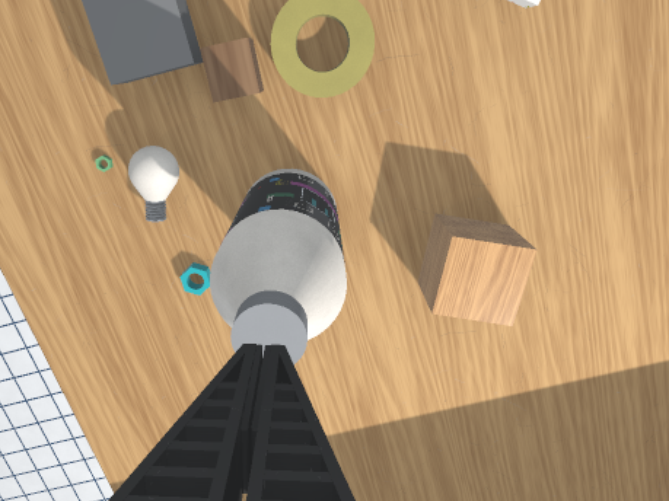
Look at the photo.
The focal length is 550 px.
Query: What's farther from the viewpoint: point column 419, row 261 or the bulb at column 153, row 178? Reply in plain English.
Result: In terms of distance to the camera, between point column 419, row 261 and the bulb at column 153, row 178 the larger belongs to point column 419, row 261.
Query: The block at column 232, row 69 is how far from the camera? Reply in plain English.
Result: The distance between the lens and the block at column 232, row 69 is 0.323 m.
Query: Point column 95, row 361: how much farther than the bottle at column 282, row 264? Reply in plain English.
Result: Relative to the camera, point column 95, row 361 is deeper than the bottle at column 282, row 264 by 0.178 m.
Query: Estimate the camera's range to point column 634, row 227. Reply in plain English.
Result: Relative to the camera, point column 634, row 227 sits at a depth of 0.392 m.
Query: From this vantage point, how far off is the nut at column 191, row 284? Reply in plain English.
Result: The estimated depth of the nut at column 191, row 284 from the camera is 0.390 m.
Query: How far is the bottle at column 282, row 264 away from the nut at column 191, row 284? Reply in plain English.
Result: The straight-line distance between the bottle at column 282, row 264 and the nut at column 191, row 284 is 0.175 m.
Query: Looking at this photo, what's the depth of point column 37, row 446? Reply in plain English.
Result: Point column 37, row 446 sits 1.186 m from the camera.
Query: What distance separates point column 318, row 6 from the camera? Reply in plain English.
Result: The estimated depth of point column 318, row 6 from the camera is 0.321 m.
